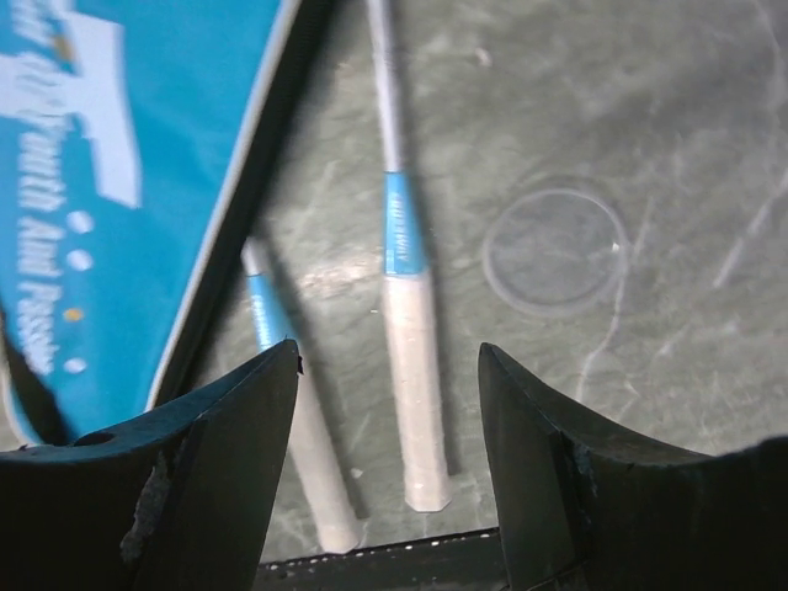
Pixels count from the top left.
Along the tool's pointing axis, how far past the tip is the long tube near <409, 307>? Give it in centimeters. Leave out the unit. 6.7
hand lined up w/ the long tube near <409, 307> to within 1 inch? Nope.
